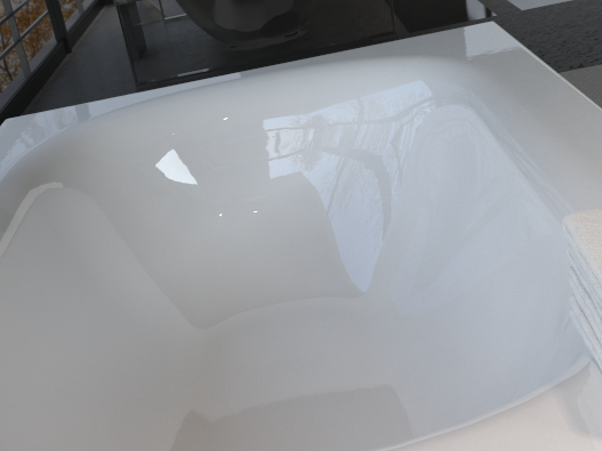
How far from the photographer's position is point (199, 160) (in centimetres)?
257

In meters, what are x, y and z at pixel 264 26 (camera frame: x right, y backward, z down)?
(-0.14, -3.85, -0.74)

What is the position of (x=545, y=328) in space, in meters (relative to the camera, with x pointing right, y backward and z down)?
(0.37, -1.54, 0.16)

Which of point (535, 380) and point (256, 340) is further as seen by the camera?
point (256, 340)

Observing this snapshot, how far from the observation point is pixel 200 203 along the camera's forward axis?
257 centimetres

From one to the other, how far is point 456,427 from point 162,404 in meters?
1.11

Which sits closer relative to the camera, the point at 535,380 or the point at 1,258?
the point at 535,380

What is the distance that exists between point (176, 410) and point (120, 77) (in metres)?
2.11

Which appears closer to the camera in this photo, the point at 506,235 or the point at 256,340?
the point at 506,235

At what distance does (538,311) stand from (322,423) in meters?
0.55

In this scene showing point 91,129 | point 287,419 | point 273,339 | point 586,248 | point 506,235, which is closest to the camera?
point 586,248

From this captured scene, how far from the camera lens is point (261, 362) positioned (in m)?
2.21

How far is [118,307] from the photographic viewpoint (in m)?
2.25

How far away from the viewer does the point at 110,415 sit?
1.88 metres

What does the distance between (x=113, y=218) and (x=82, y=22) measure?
1606 mm

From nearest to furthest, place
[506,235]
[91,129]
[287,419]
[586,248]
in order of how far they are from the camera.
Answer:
[586,248] < [506,235] < [287,419] < [91,129]

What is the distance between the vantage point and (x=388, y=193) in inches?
97.0

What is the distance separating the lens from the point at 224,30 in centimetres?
385

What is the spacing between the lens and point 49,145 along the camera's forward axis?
240 centimetres

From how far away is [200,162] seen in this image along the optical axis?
257 centimetres

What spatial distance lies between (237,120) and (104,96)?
1.49 m

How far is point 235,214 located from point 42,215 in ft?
1.86

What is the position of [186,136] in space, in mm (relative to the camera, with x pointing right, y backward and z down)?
(-288, -2558, -224)
